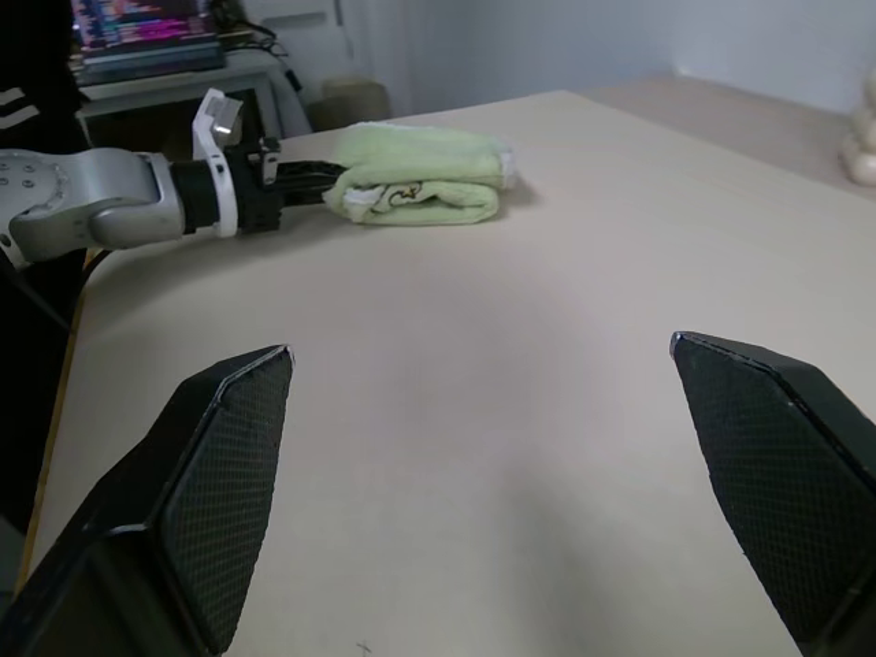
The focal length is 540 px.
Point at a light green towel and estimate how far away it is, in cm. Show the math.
Pixel: (408, 177)
Edge pixels: (347, 171), (511, 184)
Size in pixels = √((511 − 347)² + (184 − 171)²) = 165 px
Real size ≈ 13.2 cm
Depth = focal length × real size ÷ size in pixels = 540 × 13.2 ÷ 165 = 43.2 cm
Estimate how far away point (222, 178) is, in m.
0.380
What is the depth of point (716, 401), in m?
0.087
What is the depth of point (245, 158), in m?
0.390
